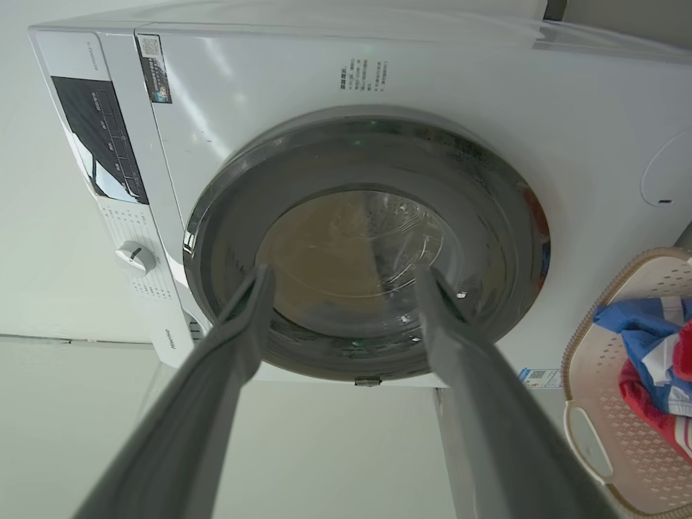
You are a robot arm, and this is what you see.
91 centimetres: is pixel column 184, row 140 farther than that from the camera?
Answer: No.
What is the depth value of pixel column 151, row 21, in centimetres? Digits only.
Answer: 35.7
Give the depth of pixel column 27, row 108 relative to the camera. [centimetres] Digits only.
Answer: 94.5
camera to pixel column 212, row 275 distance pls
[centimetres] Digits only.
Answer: 48.5
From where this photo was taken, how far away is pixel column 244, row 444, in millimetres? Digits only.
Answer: 1265
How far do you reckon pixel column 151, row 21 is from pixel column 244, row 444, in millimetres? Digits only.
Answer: 1296
